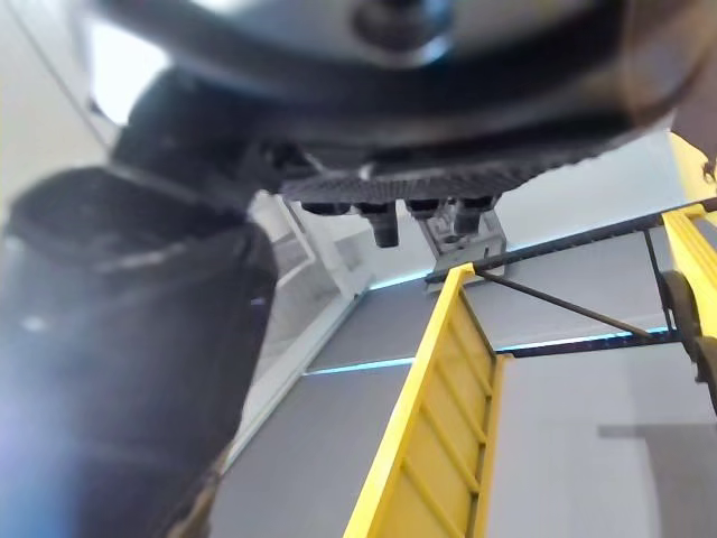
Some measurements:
Depth to the spot at [166, 509], please.
The spot at [166, 509] sits about 4.8 cm away.
Quick sanity check: the spot at [235, 86] more than 8 cm out from the camera?
Nope
Checking: how far is the spot at [166, 509] from the spot at [235, 86]?
5.8 cm
What's the depth to the spot at [148, 509]?
It's 4.6 cm away.
Depth estimate for the spot at [98, 417], please.
I'd say 4.0 cm.
